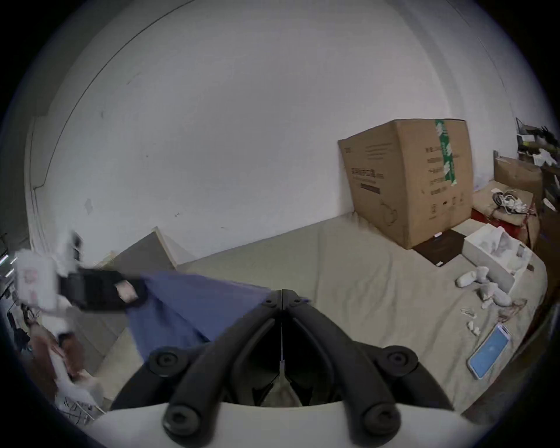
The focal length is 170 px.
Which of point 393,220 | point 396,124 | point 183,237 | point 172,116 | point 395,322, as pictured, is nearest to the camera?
point 395,322

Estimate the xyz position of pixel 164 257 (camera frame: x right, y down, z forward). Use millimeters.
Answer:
(-954, 278, 1135)

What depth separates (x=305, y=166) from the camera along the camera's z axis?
3.384 ft

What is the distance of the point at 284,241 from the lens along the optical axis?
1032mm

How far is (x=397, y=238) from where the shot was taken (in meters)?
0.615

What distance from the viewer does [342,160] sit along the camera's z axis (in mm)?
1016

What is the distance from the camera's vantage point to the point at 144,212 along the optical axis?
1121mm

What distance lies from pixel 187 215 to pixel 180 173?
320 millimetres

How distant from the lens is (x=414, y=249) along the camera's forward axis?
1.735 ft

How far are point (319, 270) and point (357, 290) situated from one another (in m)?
0.195

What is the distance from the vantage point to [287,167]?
40.68 inches

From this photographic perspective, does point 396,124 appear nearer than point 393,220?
Yes

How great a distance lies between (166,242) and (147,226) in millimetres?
243

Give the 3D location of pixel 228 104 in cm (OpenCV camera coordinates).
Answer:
(-34.4, -79.7, 88.0)

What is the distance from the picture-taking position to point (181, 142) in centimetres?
95.4

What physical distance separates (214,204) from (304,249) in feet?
2.300

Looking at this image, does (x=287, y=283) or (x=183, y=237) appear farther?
(x=183, y=237)

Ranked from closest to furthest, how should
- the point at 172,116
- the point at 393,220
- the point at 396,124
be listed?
the point at 396,124
the point at 393,220
the point at 172,116

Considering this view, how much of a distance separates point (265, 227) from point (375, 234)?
71.8 centimetres

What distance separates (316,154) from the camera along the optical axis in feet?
3.294

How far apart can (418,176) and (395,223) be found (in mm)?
235

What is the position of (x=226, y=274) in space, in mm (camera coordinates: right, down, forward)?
(-297, 277, 859)

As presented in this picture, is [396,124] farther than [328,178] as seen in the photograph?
No
